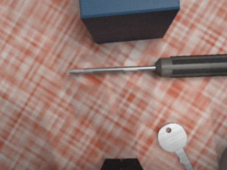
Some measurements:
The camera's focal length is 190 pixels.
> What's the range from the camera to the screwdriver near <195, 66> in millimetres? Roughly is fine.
It's roughly 118 millimetres from the lens.
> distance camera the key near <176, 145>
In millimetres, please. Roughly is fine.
I'd say 126 millimetres.
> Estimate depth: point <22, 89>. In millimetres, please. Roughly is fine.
Point <22, 89> sits about 141 millimetres away.
